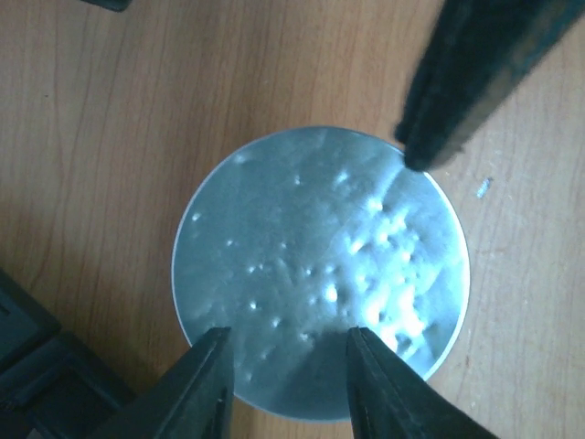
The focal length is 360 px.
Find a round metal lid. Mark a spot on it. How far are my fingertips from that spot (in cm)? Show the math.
Where the fingertips would meet: at (291, 350), depth: about 9.5 cm
Round metal lid: at (312, 238), depth: about 9.9 cm
Forward = object depth - fingertip depth = 9.9 - 9.5 = 0.4 cm
Right of the fingertips: about 0.6 cm
Down from the fingertips: about -3.0 cm
Total distance = sqrt(forward^2 + right^2 + down^2) = sqrt(0.4^2 + 0.6^2 + (-3.0)^2) = 3.1 cm
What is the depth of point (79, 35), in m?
0.177
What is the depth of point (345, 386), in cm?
9.6
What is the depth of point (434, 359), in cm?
9.5
